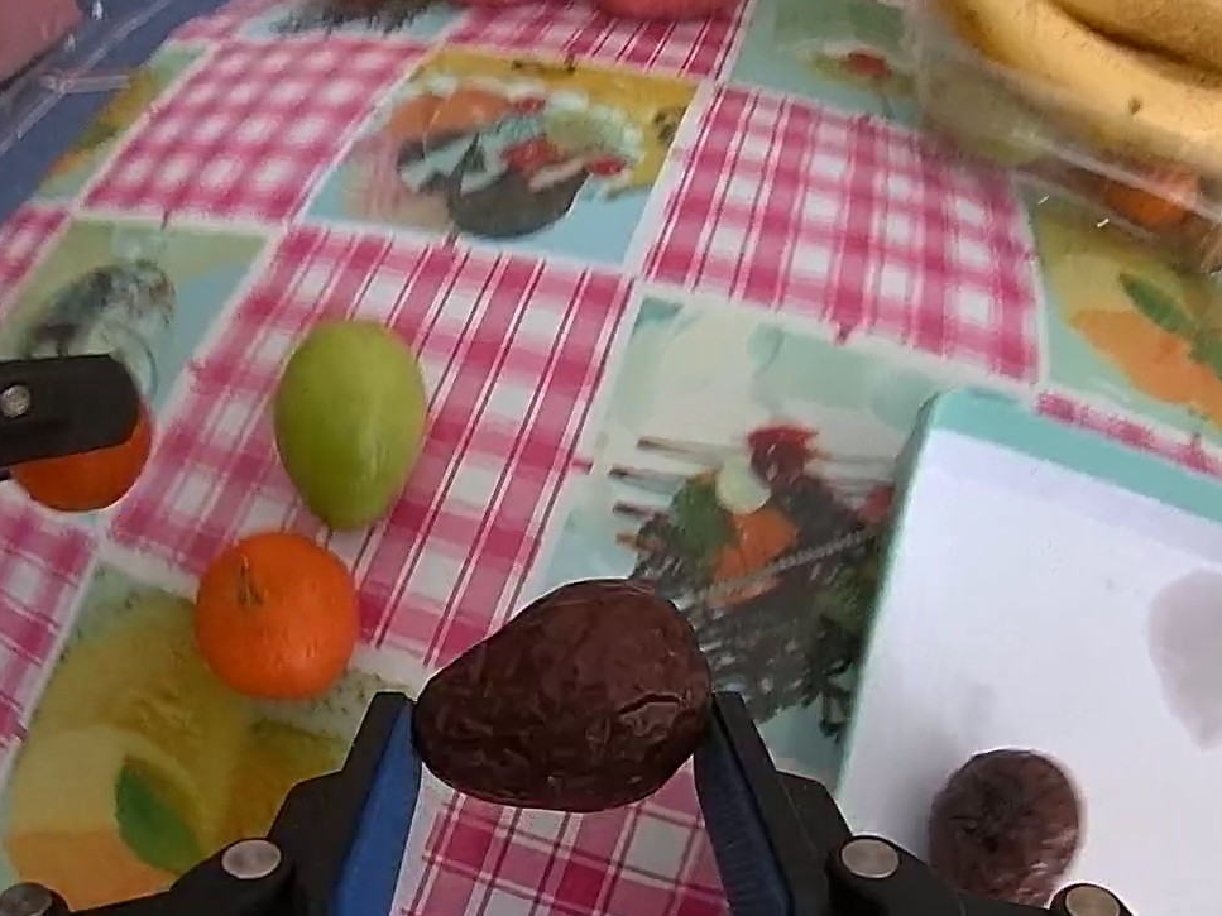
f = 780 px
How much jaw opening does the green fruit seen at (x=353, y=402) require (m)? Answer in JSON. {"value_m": 0.037}
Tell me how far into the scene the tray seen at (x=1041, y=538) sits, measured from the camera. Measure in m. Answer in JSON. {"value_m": 0.173}
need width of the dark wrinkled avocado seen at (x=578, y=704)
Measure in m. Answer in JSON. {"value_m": 0.041}
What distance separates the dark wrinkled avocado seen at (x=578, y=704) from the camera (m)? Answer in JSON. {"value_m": 0.102}
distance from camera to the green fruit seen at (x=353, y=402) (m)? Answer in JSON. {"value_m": 0.175}
